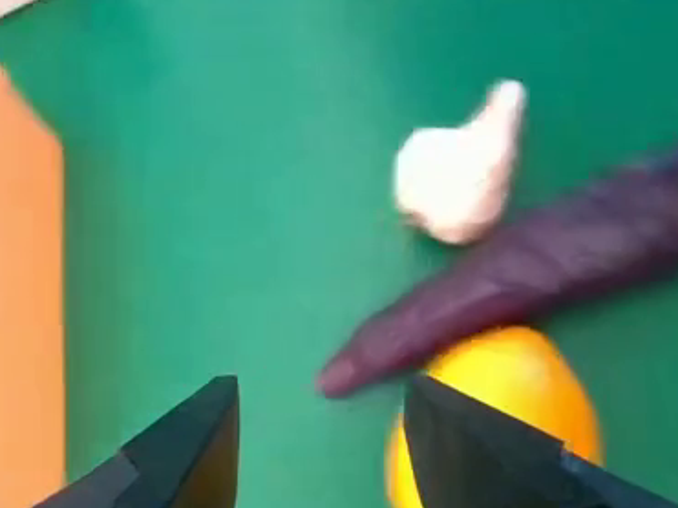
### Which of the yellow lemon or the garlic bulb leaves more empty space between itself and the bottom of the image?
The garlic bulb

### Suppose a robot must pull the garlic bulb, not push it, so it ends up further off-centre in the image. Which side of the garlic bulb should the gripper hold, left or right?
Right

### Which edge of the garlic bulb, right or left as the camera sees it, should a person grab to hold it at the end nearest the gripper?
Left

